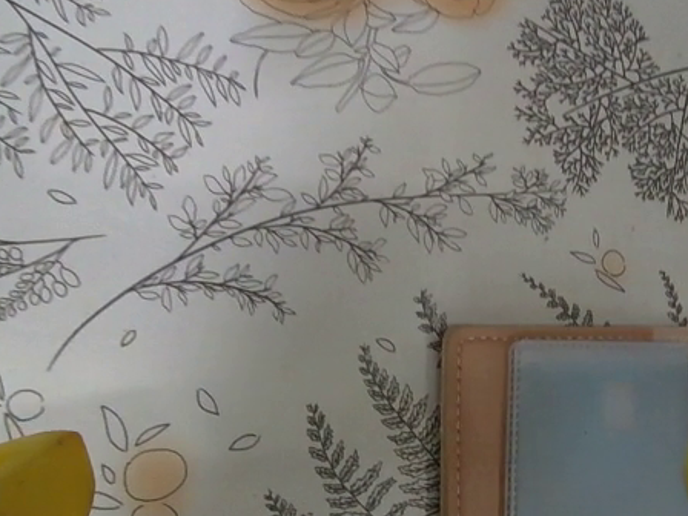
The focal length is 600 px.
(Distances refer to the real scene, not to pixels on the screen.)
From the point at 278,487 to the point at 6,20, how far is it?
12.0cm

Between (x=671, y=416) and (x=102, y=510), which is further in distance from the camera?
(x=671, y=416)

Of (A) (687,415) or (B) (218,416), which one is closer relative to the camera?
(B) (218,416)

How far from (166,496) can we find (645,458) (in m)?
0.119

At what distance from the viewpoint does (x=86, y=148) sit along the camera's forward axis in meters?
0.135

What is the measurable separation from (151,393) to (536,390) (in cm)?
9.2

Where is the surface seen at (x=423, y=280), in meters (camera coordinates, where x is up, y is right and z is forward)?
(-0.005, 0.020, 0.148)

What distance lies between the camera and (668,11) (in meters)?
0.172

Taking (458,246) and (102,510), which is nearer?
(102,510)

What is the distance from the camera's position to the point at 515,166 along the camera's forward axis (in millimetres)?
156

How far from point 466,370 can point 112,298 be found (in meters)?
0.084

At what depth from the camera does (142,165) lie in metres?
0.137

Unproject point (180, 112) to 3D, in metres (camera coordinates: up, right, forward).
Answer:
(0.034, -0.038, 0.139)

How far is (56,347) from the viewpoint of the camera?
0.130 m

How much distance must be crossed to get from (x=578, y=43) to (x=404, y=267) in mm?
83

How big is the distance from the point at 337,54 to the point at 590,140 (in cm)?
7.4

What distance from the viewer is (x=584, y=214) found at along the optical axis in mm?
159

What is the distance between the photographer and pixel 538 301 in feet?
0.506

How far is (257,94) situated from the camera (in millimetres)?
143

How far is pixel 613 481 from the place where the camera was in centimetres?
15.1

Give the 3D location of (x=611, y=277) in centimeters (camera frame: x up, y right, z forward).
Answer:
(-0.5, 7.3, 16.0)
